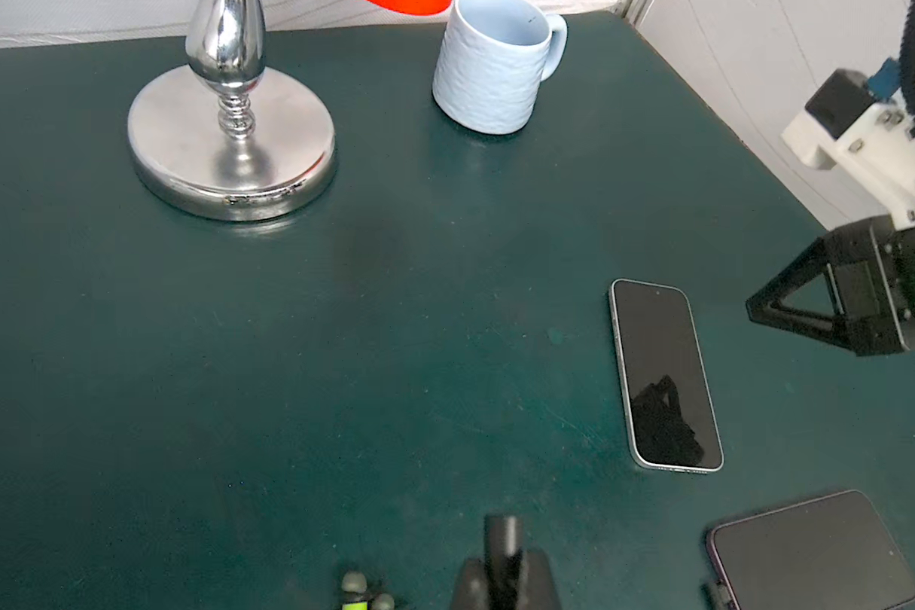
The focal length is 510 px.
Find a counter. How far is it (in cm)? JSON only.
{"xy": [247, 416], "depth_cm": 30.0}
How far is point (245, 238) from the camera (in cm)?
36.2
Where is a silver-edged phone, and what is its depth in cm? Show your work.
Position in the image: (666, 377)
Endpoints: (642, 282), (681, 471)
Apparent size = √((681 - 642)² + (471 - 282)²) = 193 px
True size ≈ 15.2 cm
Distance from the camera = focal length · true size / apparent size = 510 · 15.2 / 193 = 40.2 cm
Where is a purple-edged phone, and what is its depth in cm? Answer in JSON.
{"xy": [812, 573], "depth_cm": 34.1}
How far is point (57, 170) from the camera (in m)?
0.350
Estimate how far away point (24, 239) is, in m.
0.320
